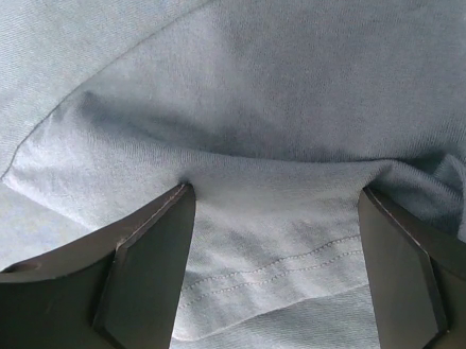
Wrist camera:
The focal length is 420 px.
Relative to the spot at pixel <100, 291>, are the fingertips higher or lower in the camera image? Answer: Higher
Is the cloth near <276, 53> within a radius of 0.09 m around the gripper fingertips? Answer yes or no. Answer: Yes
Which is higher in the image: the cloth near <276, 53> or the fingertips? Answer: The cloth near <276, 53>
